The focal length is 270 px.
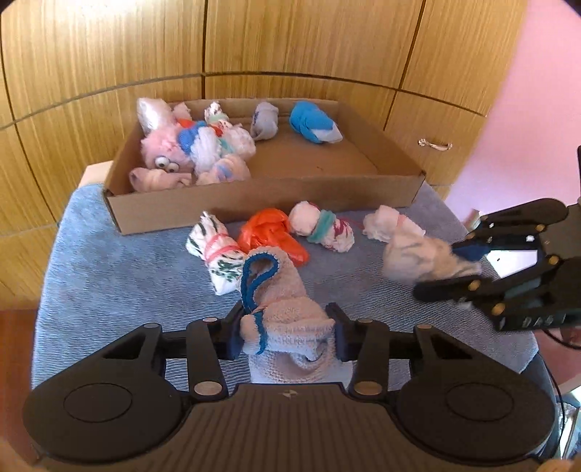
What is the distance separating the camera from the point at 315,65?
35.7cm

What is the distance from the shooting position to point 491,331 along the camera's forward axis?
0.21 metres

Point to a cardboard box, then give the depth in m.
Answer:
(254, 200), 0.238 m

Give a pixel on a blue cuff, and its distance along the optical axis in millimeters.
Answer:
(280,301), 130 millimeters

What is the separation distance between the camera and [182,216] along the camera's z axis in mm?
227

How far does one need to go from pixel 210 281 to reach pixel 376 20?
441mm

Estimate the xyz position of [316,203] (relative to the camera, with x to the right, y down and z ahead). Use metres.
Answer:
(0.023, -0.040, 0.262)

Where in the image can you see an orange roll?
(271, 234)

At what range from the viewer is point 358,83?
40.1 centimetres

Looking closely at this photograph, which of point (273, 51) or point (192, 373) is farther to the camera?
point (273, 51)

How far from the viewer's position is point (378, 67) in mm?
377

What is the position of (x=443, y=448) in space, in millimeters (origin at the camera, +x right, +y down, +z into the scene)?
(30, 41, 36)

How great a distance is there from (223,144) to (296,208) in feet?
0.37

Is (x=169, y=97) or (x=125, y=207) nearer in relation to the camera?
(x=125, y=207)

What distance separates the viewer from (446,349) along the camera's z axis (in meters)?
0.08

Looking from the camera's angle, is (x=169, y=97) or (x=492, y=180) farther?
(x=492, y=180)

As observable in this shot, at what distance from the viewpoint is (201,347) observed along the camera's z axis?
7.9 centimetres

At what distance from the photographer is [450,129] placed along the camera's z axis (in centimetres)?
52.9

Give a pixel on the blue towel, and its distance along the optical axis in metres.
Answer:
[120, 276], 0.196 metres

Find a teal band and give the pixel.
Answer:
(323, 227)

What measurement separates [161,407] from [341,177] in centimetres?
23.5

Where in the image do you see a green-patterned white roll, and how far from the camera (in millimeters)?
(218, 252), 202 millimeters

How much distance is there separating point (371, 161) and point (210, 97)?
0.26 metres
